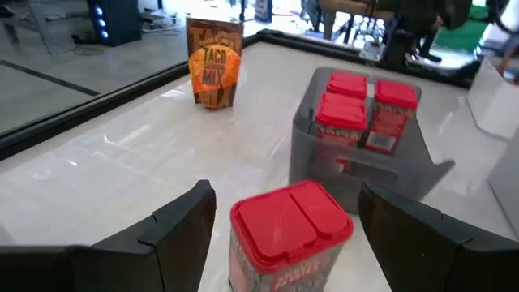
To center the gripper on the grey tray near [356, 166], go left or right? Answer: right
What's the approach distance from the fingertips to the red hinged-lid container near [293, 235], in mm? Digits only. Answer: 22
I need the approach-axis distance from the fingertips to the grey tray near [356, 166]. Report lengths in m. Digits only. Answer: 0.124
